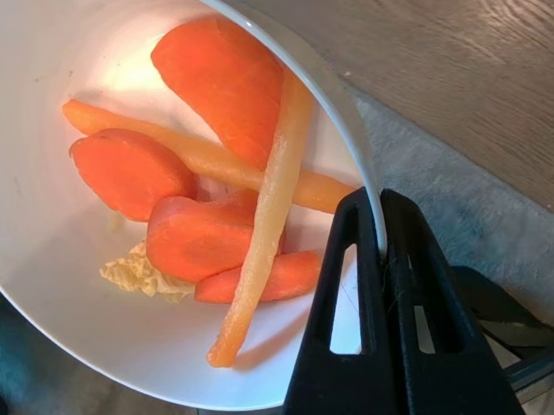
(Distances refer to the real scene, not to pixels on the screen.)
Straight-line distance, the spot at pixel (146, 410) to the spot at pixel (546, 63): 98 centimetres.
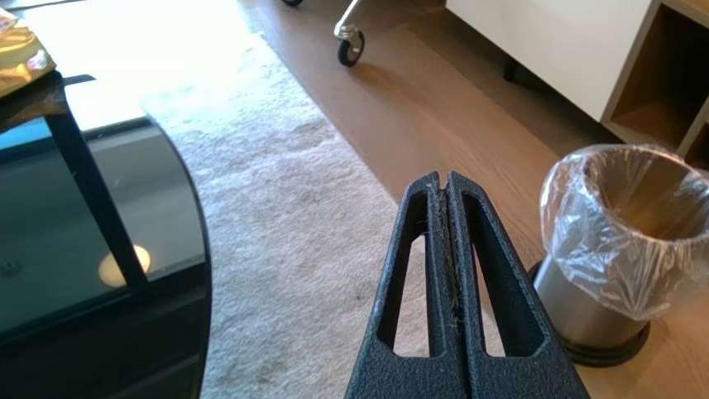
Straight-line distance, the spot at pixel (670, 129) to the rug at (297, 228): 80 centimetres.
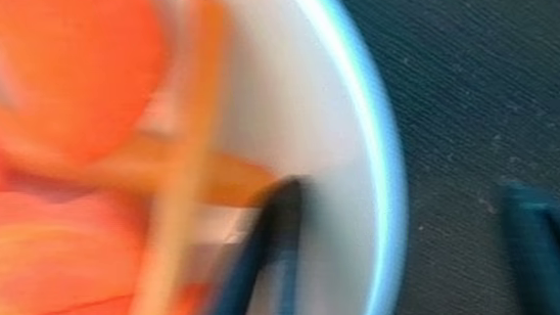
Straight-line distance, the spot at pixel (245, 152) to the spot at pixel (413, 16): 4 centimetres.
